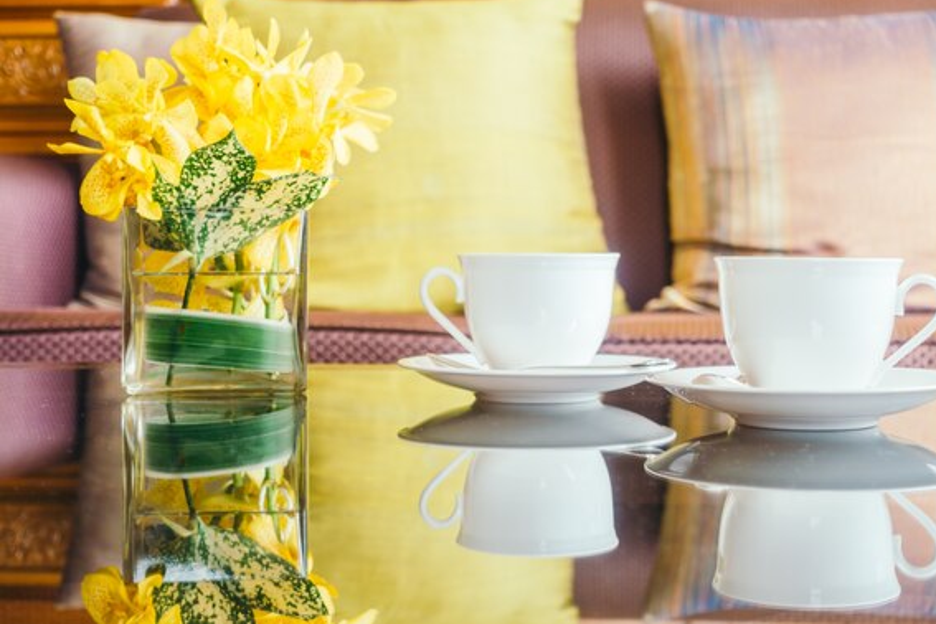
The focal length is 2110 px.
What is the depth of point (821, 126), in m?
2.206
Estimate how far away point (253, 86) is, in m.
1.173
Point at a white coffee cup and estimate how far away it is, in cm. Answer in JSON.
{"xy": [817, 319], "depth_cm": 107.6}
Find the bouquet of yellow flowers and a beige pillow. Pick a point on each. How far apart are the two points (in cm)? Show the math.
Bouquet of yellow flowers: at (217, 190), depth: about 114.5 cm
Beige pillow: at (83, 65), depth: about 239.9 cm
Difference in the image plane: about 38.4 cm
Depth difference = 239.9 - 114.5 = 125.4 cm
Straight-line distance = sqrt(difference in the image plane^2 + depth difference^2) = sqrt(38.4^2 + 125.4^2) = 131.1 cm
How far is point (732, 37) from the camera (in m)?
2.282
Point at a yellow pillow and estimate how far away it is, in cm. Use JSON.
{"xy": [446, 139], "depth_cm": 222.9}
